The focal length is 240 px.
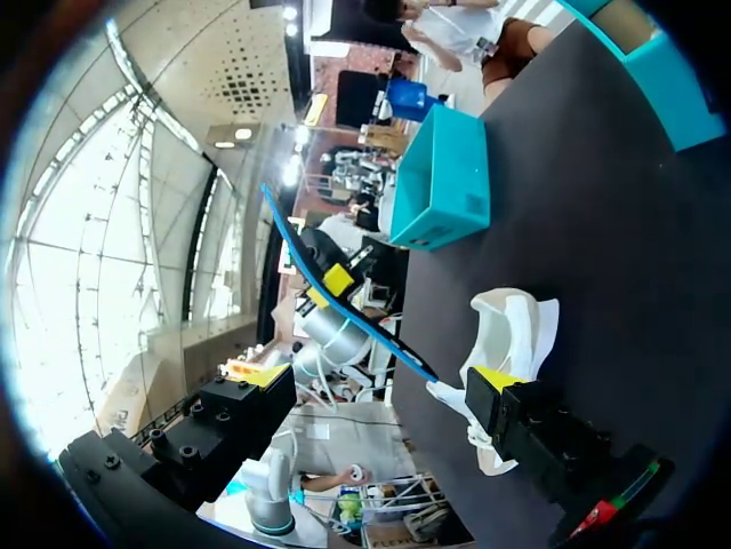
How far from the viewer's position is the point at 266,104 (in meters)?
4.66

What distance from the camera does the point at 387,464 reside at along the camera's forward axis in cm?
79.6

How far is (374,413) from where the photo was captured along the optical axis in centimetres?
96.8

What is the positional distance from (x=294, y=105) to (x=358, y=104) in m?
1.79

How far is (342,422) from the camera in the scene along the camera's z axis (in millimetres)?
882

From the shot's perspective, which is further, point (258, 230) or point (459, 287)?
point (258, 230)

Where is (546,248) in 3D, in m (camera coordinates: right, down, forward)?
(0.250, -0.050, 0.301)

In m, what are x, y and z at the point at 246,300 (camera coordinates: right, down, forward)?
(-4.363, 0.606, 6.876)

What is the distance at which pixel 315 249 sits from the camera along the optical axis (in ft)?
1.06

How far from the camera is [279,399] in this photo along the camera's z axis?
8.8 cm

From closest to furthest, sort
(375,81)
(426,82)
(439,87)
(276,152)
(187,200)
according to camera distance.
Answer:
(439,87) < (426,82) < (187,200) < (375,81) < (276,152)

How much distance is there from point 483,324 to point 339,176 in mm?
5091

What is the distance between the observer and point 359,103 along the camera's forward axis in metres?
5.09

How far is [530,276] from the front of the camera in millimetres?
333

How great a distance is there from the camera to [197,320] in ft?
16.15

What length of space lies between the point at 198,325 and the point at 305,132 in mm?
6042

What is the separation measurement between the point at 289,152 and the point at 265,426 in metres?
7.40

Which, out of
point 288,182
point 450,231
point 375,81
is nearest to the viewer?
point 450,231

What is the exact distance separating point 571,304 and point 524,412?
10.69 inches

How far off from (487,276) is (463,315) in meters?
0.12

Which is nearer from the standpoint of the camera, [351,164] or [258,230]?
[351,164]

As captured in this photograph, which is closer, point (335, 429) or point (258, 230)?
point (335, 429)

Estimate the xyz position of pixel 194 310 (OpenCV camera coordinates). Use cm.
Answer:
(-487.3, 75.9, 486.1)
